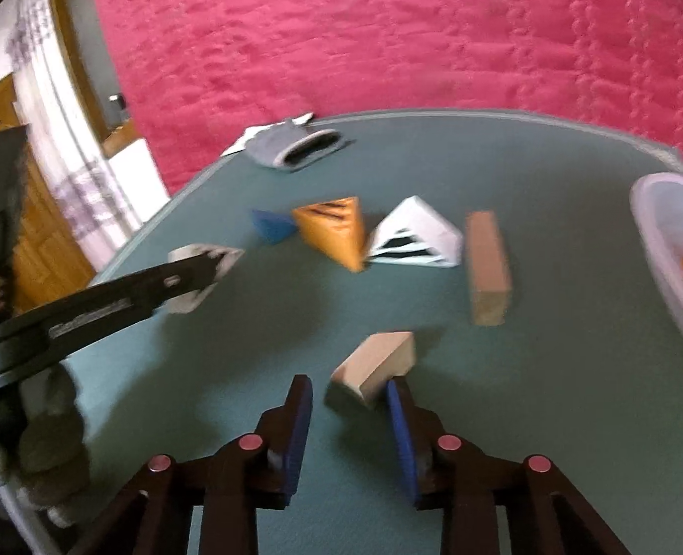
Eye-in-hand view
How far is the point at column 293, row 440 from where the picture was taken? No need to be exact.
8 cm
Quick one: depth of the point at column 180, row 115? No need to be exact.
58 cm
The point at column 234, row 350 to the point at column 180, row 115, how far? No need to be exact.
68 cm
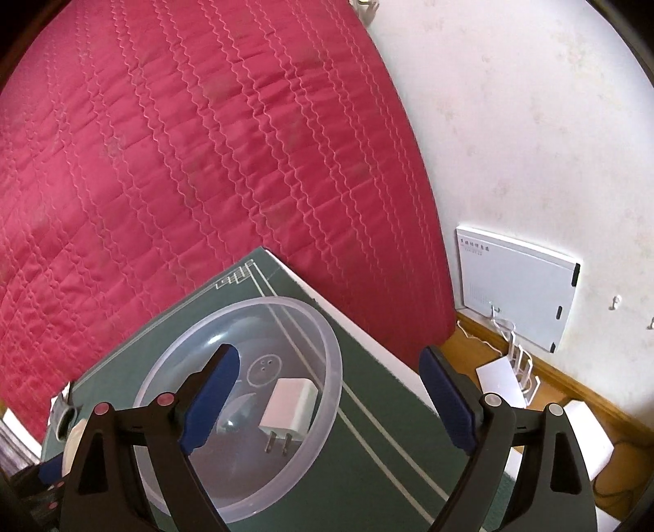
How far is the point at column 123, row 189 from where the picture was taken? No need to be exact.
34 cm
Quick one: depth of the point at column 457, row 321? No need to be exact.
91 cm
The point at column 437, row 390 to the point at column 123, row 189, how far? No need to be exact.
54 cm
